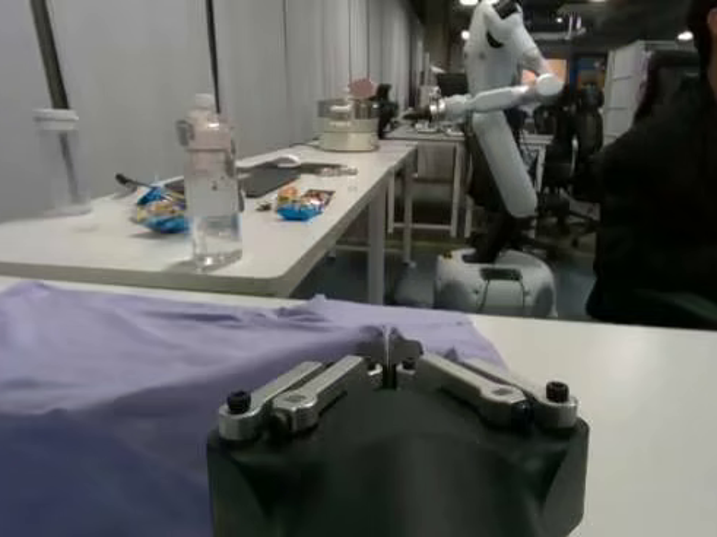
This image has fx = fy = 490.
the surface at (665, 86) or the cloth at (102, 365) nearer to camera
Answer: The cloth at (102, 365)
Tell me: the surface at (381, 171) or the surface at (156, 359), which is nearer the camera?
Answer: The surface at (156, 359)
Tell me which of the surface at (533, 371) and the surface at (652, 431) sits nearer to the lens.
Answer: The surface at (652, 431)
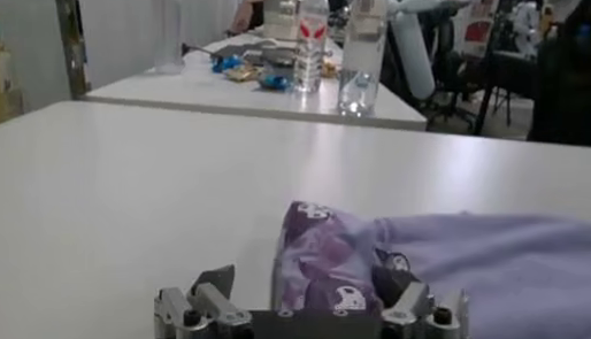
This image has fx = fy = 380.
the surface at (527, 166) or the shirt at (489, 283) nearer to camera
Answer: The shirt at (489, 283)
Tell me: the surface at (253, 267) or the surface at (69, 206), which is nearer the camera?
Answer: The surface at (253, 267)
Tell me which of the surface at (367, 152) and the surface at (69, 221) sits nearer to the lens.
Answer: The surface at (69, 221)
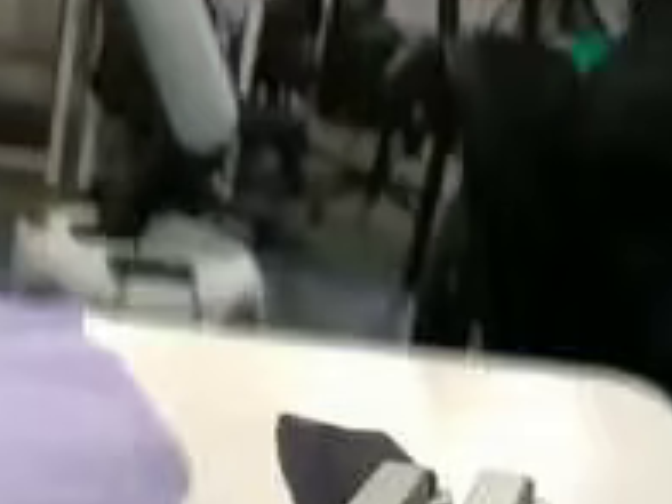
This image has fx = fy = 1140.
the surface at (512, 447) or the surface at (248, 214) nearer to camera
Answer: The surface at (512, 447)
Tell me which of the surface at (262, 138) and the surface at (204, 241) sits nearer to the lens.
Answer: The surface at (204, 241)
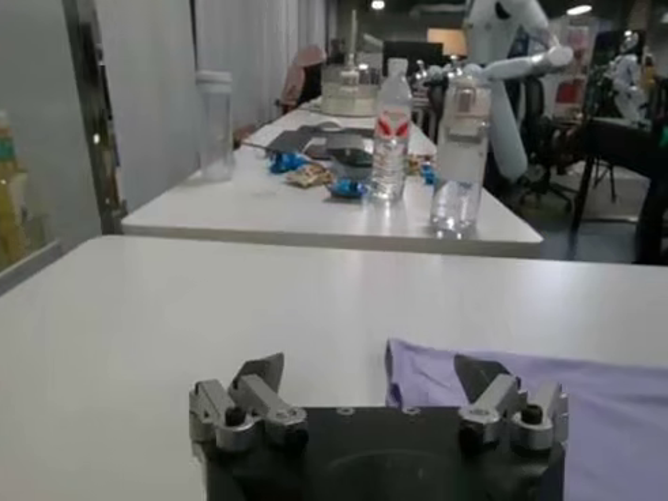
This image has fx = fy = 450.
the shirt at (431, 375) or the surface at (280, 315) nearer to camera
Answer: The shirt at (431, 375)
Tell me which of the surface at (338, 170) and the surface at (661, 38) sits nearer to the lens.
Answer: The surface at (338, 170)
